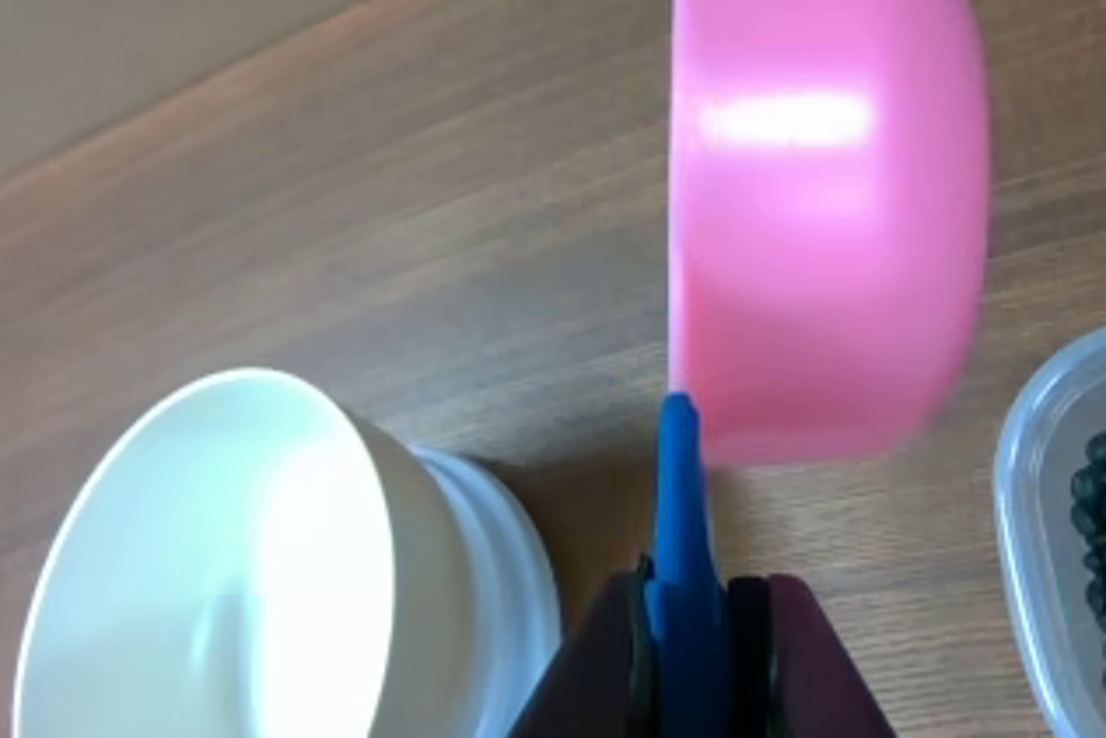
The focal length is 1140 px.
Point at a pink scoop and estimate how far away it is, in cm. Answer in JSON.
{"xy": [827, 169], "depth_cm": 10.8}
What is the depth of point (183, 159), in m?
0.62
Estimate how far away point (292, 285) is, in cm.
53.9
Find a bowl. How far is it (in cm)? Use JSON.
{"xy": [295, 596], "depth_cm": 41.6}
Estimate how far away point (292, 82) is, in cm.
59.4
